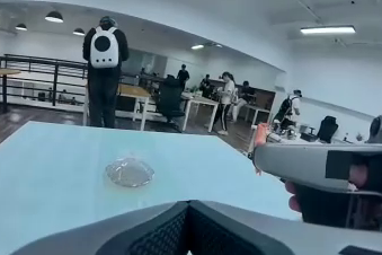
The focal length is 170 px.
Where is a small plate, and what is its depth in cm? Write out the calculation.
Location: (129, 171)
Opposite edges: (106, 172), (154, 172)
Size in the image = 154 - 106 = 48 px
Physical size ≈ 16.0 cm
Distance = focal length × physical size / size in the image = 170 × 16.0 / 48 = 56.7 cm
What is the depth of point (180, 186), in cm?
56.9
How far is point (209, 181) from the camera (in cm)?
62.6
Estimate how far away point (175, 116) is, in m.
3.224
